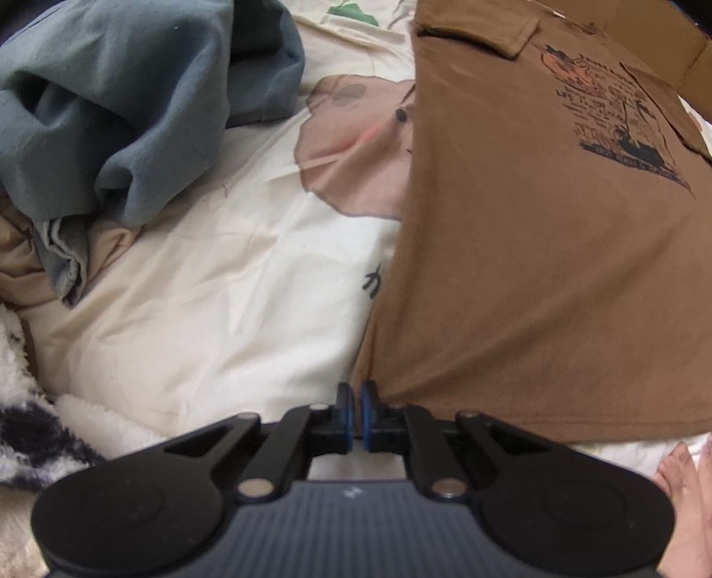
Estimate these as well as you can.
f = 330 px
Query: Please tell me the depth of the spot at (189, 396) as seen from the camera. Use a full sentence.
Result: The spot at (189, 396) sits 6.1 in from the camera.
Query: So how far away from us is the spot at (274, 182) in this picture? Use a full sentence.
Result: The picture puts the spot at (274, 182) at a depth of 7.4 in.
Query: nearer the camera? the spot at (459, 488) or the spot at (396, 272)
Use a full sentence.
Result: When the spot at (459, 488) and the spot at (396, 272) are compared by distance to the camera, the closer is the spot at (459, 488).
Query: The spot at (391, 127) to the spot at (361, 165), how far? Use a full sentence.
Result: Taking depth into account, the spot at (391, 127) and the spot at (361, 165) are 1.8 in apart.
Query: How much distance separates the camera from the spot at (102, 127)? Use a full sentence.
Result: The spot at (102, 127) sits 5.3 in from the camera.
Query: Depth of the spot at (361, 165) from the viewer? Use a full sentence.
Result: The camera sees the spot at (361, 165) at a depth of 7.6 in.
